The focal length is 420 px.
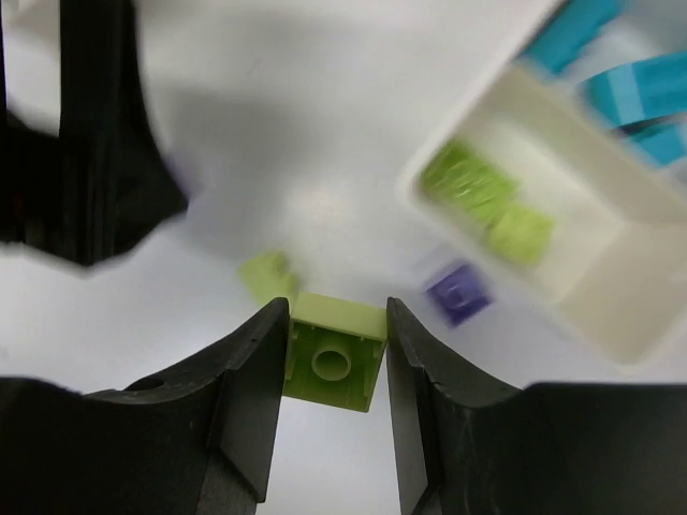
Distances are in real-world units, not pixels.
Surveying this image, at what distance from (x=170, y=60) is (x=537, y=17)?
0.745ft

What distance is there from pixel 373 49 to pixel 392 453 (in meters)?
0.271

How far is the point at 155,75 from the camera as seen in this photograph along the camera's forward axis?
281 mm

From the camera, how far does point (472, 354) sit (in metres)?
0.282

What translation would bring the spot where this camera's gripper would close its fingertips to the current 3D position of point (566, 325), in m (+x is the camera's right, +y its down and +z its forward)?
(0.109, 0.015, 0.053)

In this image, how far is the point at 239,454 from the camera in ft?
0.267

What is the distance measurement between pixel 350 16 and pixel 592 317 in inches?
9.30

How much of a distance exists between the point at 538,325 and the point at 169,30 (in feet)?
1.033

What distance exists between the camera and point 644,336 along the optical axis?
0.192 metres

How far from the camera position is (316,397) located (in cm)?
14.1

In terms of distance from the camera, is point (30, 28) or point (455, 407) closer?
point (455, 407)

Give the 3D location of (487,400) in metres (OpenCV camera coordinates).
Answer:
(0.020, 0.022, 0.062)

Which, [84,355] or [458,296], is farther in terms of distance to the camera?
[84,355]

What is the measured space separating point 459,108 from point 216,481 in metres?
0.167

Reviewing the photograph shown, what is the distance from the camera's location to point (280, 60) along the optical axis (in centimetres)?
27.6

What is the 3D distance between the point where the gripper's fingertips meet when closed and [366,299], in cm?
13.6

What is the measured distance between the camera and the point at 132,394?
2.53 inches

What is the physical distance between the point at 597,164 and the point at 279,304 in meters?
0.214

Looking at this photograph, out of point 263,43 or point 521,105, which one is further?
point 263,43

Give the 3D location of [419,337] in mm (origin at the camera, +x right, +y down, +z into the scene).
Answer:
(16, 20, 104)

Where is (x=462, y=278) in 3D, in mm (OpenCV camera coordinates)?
(67, 15, 258)

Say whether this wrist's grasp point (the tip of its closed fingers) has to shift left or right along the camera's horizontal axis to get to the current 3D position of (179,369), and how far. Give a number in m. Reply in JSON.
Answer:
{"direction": "left", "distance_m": 0.029}

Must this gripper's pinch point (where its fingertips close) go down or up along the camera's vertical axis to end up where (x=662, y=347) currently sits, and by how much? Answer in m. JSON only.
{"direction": "down", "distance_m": 0.022}

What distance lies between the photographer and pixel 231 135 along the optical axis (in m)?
0.281

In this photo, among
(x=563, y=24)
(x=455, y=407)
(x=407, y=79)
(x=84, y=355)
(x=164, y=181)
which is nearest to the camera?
(x=455, y=407)

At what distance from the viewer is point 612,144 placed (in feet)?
0.720

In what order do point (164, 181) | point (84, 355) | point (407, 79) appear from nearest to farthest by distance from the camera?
point (164, 181), point (407, 79), point (84, 355)
